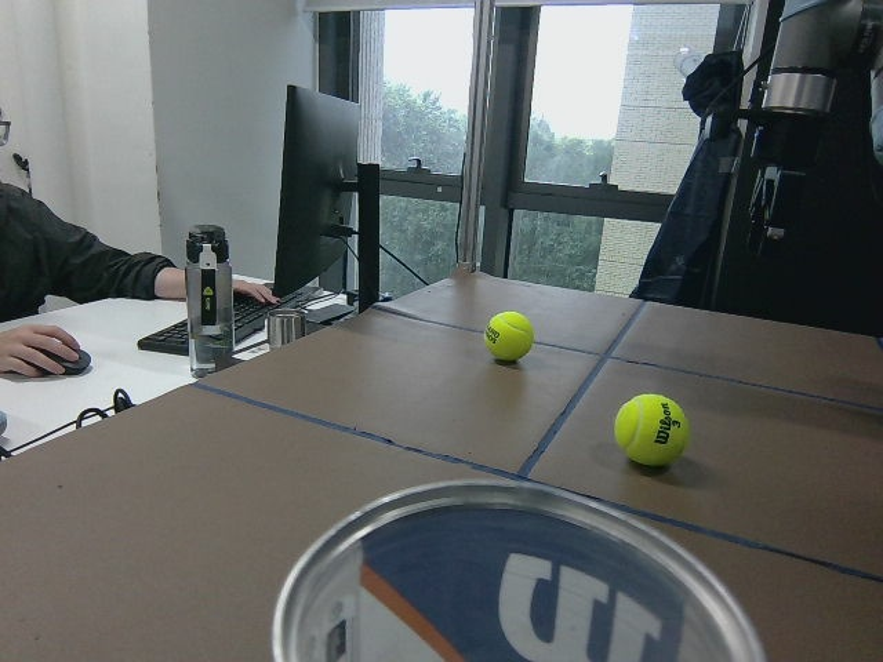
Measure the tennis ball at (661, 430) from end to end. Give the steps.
Actual size ≈ 6.7 cm
Edges: (614, 430), (689, 430)
Size in the image = 689 - 614 = 75 px
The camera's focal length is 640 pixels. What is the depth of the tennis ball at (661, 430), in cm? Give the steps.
Depth = focal length · actual size / size in the image = 640 · 6.7 / 75 = 57.2 cm
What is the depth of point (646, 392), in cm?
80.9
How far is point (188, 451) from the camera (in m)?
0.59
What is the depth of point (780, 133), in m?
0.72
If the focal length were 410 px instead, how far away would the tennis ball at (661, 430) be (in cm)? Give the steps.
Depth = focal length · actual size / size in the image = 410 · 6.7 / 75 = 36.6 cm
